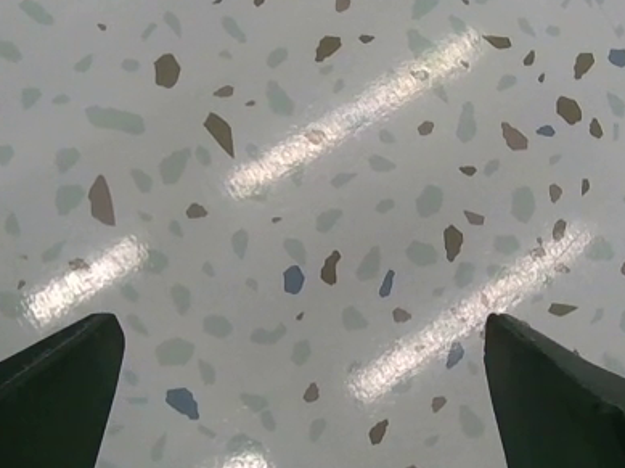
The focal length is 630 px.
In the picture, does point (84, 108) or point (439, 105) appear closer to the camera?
point (84, 108)

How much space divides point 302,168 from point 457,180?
0.091 meters

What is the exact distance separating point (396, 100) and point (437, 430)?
0.631 feet

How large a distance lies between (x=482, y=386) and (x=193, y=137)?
219 mm

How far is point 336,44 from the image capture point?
14.15 inches

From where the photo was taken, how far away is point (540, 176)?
0.373 m

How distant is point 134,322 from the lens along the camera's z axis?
0.341 m

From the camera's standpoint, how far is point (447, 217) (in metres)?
0.365

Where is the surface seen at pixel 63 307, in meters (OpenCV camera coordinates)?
(-0.132, 0.039, 0.337)

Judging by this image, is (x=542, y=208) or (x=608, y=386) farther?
(x=542, y=208)

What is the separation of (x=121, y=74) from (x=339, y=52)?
0.402 ft

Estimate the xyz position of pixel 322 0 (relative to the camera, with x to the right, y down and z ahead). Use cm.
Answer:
(0.6, -13.5, 35.9)

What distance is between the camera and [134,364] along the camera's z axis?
13.40 inches

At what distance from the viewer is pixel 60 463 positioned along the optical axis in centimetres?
11.6

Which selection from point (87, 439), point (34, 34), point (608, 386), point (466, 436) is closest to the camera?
point (608, 386)

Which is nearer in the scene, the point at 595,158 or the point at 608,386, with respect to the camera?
the point at 608,386

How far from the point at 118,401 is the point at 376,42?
24.7cm

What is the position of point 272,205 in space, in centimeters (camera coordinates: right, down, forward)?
(-2.2, -1.6, 35.2)

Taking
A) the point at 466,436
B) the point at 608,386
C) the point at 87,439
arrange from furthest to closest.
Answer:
the point at 466,436
the point at 87,439
the point at 608,386

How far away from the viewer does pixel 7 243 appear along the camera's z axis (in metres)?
0.334

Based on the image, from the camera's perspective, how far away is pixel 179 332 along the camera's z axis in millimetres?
344

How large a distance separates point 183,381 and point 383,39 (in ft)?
0.736

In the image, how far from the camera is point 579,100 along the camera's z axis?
1.238 ft
